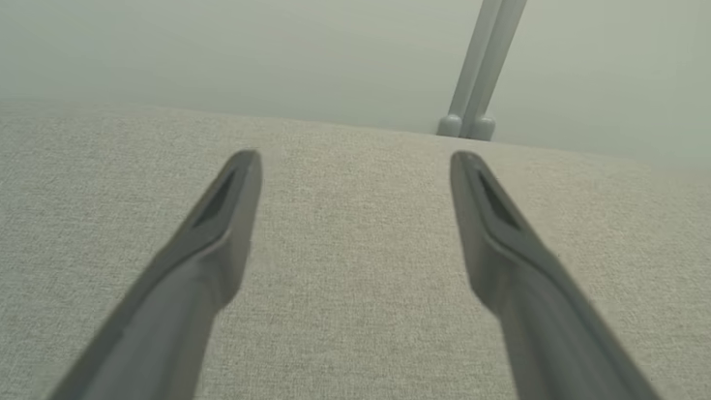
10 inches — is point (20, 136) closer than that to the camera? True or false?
False.
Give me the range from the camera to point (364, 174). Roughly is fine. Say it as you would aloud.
Sixteen inches.
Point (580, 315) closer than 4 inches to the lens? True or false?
True.
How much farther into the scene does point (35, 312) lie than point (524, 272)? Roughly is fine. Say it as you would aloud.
Seven inches.
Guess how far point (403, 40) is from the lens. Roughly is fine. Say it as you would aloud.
Twenty-seven inches.
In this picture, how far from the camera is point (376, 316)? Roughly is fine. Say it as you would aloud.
Eleven inches.
